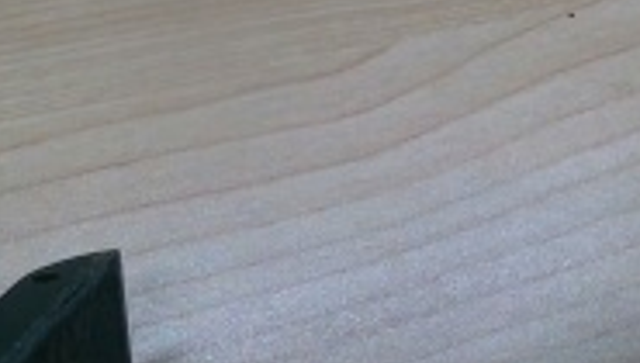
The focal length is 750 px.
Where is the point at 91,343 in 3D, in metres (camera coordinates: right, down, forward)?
(-0.024, 0.017, 0.078)

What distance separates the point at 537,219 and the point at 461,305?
0.020 m

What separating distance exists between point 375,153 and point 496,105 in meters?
0.023

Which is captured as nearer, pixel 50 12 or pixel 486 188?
pixel 486 188

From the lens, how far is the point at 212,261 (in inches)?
4.49

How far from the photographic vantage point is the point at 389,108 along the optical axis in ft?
0.426

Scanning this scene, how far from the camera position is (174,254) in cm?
11.5

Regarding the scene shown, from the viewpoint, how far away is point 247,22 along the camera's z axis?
5.57 inches

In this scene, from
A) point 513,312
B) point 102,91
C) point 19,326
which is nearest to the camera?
point 19,326

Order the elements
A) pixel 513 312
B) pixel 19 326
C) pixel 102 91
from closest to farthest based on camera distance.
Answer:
1. pixel 19 326
2. pixel 513 312
3. pixel 102 91

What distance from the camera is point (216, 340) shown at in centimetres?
10.7

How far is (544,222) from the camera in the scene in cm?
11.7

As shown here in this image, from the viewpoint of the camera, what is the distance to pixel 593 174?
0.122m

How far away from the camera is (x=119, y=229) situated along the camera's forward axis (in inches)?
4.62

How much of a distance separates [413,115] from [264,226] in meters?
0.033

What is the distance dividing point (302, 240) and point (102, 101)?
4.4 cm

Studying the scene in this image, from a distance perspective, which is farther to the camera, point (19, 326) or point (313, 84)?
point (313, 84)

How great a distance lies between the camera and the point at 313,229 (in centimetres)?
11.7

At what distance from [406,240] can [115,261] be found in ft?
0.152

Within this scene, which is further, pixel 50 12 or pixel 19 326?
pixel 50 12

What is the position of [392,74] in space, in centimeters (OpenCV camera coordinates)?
(1.3, -1.9, 13.4)

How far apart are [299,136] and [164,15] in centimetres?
3.8

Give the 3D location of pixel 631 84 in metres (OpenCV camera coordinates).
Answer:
(0.054, -0.017, 0.132)
